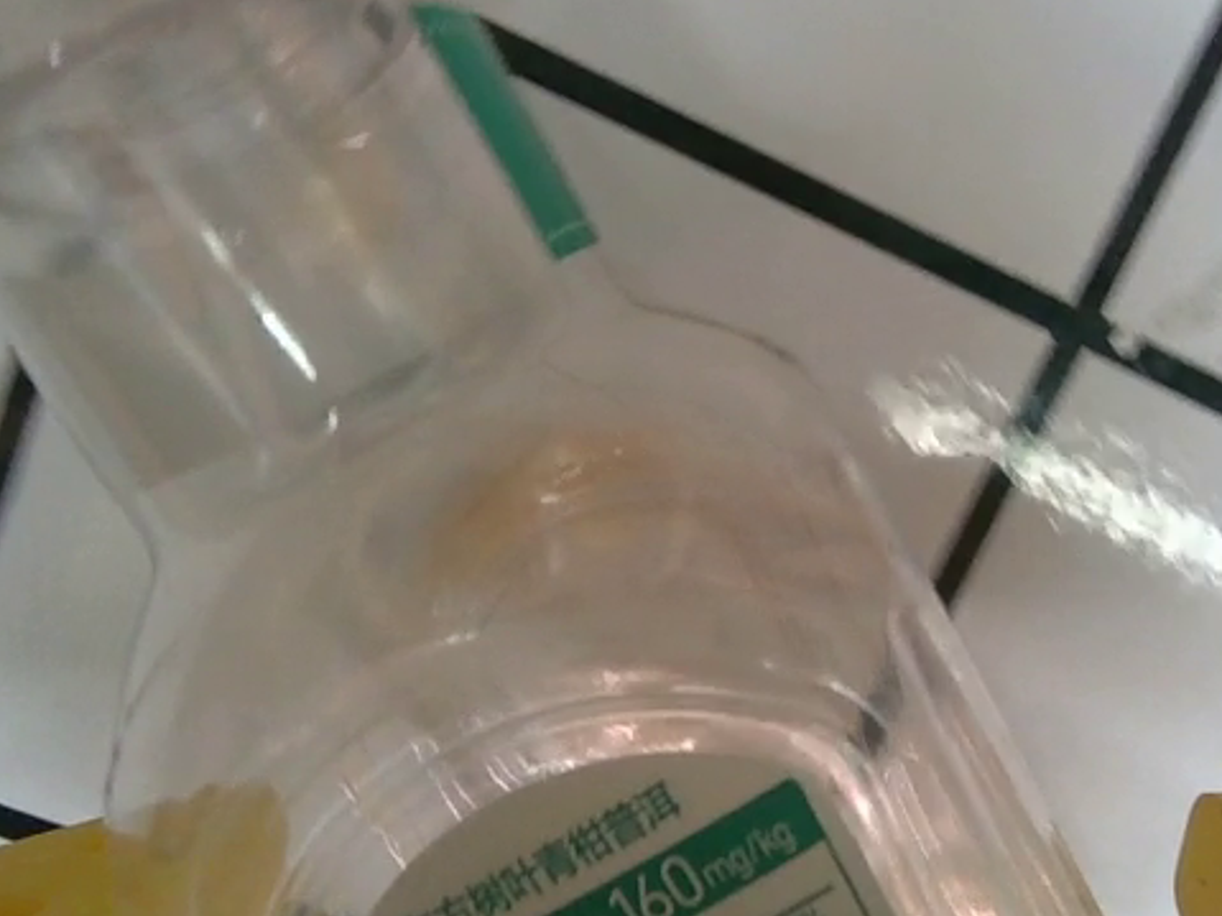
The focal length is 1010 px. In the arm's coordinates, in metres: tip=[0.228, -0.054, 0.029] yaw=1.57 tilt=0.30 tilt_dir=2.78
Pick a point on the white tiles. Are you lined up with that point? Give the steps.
White tiles: pixel (929, 34)
Going straight down, the gripper lands at: (734, 839)
Error right in the image ≈ 0.023 m
Error up in the image ≈ 0.076 m
Image right, in the arm's axes = (cos(yaw), sin(yaw)) = (cos(1.57), sin(1.57)) = (0.001, 1.000)
Image up, in the arm's axes = (-sin(yaw), cos(yaw)) = (-1.000, 0.001)
Move = error right × image right + error up × image up = 0.023 × (0.001, 1.000) + 0.076 × (-1.000, 0.001) = (-0.076, 0.023) m
Target = tip + move = (0.228, -0.054) + (-0.076, 0.023) = (0.152, -0.031) m
Distance to move = √((-0.076)² + 0.023²) = 0.079 m
Lined up (within 0.02 m)? 0.079 ≥ 0.02, so no
